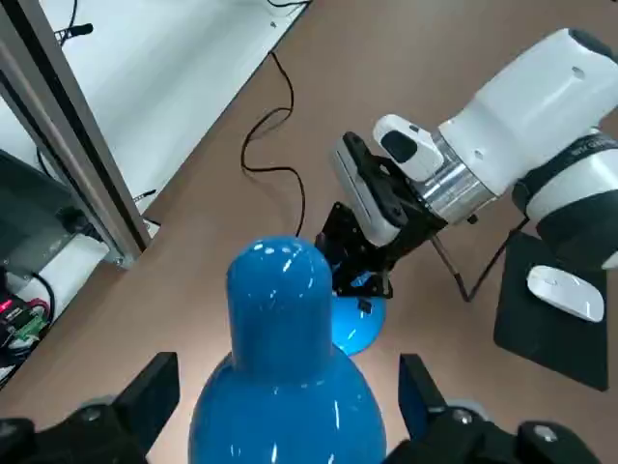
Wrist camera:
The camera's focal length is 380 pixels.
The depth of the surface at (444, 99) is 74.7 cm.
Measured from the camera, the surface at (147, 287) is 48.6 cm away.
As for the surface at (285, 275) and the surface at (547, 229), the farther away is the surface at (547, 229).
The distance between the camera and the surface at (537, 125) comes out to 29.1 cm.
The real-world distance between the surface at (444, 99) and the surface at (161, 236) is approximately 59.4 cm.
